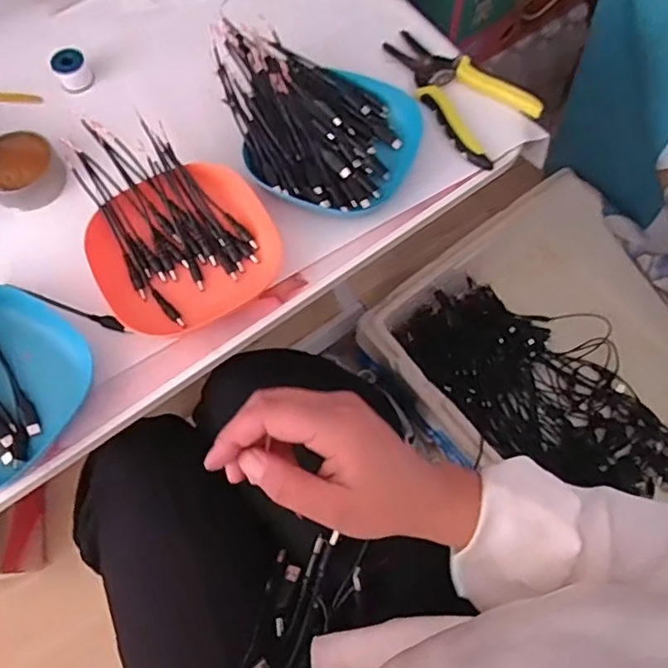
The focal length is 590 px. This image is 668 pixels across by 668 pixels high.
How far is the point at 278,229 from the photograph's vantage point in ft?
1.577

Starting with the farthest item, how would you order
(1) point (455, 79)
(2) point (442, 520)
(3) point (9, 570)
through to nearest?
(3) point (9, 570)
(1) point (455, 79)
(2) point (442, 520)

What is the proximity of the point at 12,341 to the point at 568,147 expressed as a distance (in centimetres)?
78.7

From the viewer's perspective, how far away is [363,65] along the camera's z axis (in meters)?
0.559

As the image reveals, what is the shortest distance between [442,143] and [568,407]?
1.837 ft

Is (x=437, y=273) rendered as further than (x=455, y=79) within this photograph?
Yes

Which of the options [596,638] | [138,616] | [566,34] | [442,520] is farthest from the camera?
[566,34]

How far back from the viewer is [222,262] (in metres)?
0.478

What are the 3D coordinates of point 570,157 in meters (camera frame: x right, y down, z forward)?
(0.354, -0.264, 0.886)

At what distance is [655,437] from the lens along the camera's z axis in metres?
0.902

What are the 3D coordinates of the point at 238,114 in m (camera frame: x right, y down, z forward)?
(-0.079, -0.182, 0.491)

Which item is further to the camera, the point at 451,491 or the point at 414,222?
the point at 414,222

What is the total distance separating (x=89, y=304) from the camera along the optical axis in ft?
1.554

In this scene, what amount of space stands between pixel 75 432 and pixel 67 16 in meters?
0.421

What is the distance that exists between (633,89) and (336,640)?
27.29 inches

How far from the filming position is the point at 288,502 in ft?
1.040

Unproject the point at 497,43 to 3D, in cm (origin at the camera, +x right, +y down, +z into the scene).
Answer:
(24.3, -43.2, 88.1)

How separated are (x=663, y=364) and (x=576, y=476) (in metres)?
0.228

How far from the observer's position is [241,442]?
0.313 m

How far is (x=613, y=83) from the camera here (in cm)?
73.4

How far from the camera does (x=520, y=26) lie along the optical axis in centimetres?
89.6

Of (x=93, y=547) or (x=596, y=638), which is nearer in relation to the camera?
(x=596, y=638)

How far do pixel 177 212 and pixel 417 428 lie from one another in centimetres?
54.1
